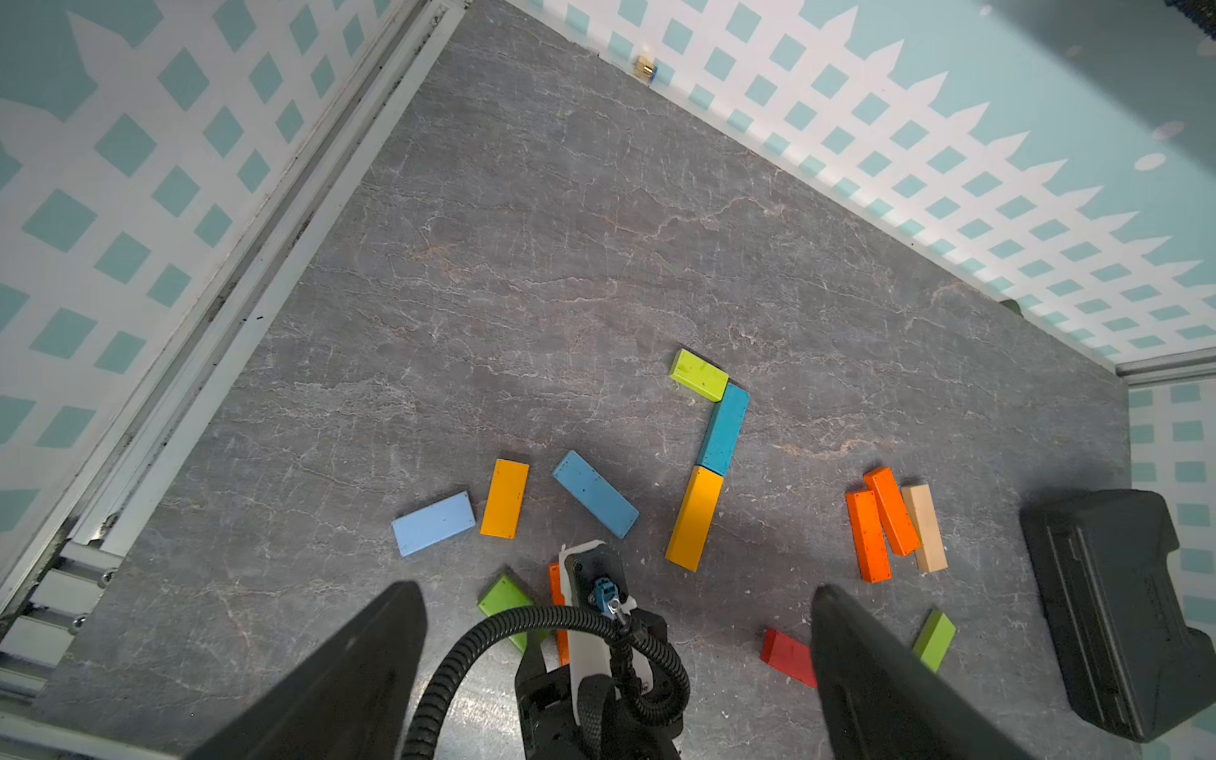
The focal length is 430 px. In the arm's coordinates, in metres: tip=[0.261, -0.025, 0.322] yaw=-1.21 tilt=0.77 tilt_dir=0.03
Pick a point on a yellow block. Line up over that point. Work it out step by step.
Yellow block: pixel (690, 534)
Spot straight below the gripper: (513, 517)
Error right in the picture ~ 0.169 m
Error up in the picture ~ -0.019 m
Picture right, in the arm's axes = (cos(yaw), sin(yaw)) = (cos(-1.21), sin(-1.21)) = (0.353, -0.936)
Picture up, in the arm's axes = (-sin(yaw), cos(yaw)) = (0.936, 0.353)
Move = error right * picture right + error up * picture up = 0.169 * (0.353, -0.936) + (-0.019) * (0.936, 0.353) = (0.042, -0.165) m
Goal = tip + move = (0.261, -0.025) + (0.042, -0.165) = (0.303, -0.190) m
Length of the move = sqrt(0.042**2 + (-0.165)**2) = 0.170 m
Lined up before the move (within 0.02 m)? 0.170 >= 0.02, so no
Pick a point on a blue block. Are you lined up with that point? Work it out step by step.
Blue block: pixel (576, 476)
Spot straight below the gripper: (513, 517)
Error right in the picture ~ 0.056 m
Error up in the picture ~ 0.031 m
Picture right, in the arm's axes = (cos(yaw), sin(yaw)) = (cos(-1.21), sin(-1.21)) = (0.353, -0.936)
Picture up, in the arm's axes = (-sin(yaw), cos(yaw)) = (0.936, 0.353)
Move = error right * picture right + error up * picture up = 0.056 * (0.353, -0.936) + 0.031 * (0.936, 0.353) = (0.049, -0.041) m
Goal = tip + move = (0.261, -0.025) + (0.049, -0.041) = (0.310, -0.066) m
Length of the move = sqrt(0.049**2 + (-0.041)**2) = 0.064 m
Lined up (within 0.02 m)? 0.064 >= 0.02, so no
